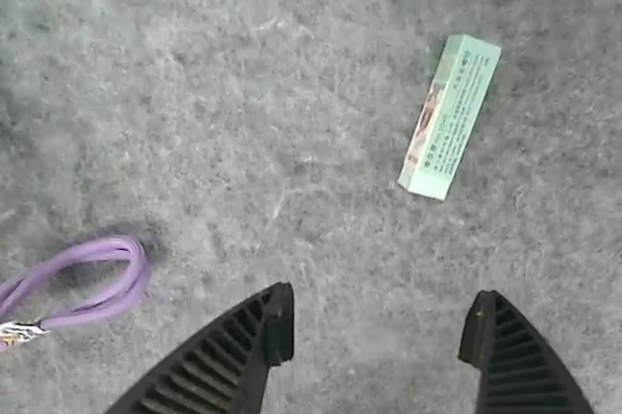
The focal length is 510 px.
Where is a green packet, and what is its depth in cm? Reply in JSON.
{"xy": [450, 116], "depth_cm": 19.2}
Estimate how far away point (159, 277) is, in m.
0.229
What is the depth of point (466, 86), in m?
0.190
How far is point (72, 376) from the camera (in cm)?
24.3
